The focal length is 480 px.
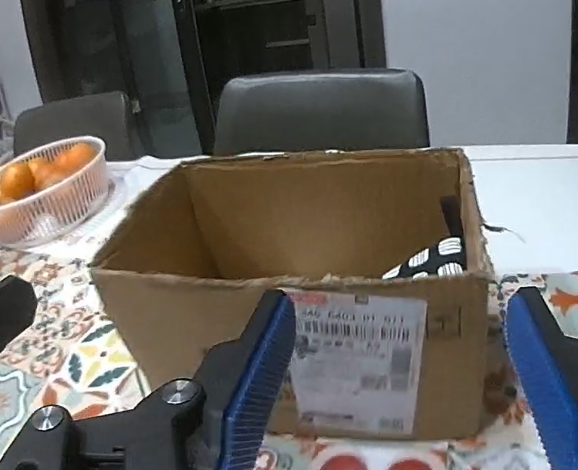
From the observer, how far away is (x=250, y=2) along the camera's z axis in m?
3.248

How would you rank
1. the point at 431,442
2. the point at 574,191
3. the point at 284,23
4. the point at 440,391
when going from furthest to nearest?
1. the point at 284,23
2. the point at 574,191
3. the point at 431,442
4. the point at 440,391

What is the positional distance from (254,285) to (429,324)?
0.088 metres

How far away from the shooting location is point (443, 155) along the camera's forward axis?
32.0cm

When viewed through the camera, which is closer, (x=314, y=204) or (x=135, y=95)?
(x=314, y=204)

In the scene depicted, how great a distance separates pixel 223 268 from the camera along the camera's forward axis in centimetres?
43.7

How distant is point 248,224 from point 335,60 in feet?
4.542

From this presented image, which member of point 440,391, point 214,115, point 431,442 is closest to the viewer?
point 440,391

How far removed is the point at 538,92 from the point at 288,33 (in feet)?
7.811

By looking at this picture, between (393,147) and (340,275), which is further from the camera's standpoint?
(393,147)

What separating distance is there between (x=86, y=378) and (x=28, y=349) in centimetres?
10.3

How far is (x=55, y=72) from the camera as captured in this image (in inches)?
75.47

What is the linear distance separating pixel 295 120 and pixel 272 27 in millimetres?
2872

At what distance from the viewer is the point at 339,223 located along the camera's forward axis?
375 mm

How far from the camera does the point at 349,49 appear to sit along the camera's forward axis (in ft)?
5.024

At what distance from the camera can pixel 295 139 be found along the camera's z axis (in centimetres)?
76.1

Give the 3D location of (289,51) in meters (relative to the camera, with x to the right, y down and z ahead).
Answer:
(-0.029, -1.338, 3.334)

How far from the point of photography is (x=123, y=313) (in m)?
0.282

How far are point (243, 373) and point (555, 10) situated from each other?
1.462 m

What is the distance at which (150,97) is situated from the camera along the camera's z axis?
74.02 inches

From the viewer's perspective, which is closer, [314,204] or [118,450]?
[118,450]

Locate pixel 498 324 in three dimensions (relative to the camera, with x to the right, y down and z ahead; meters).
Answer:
(0.170, 0.079, 0.366)

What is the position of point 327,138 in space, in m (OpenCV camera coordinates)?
(0.060, -0.151, 0.740)
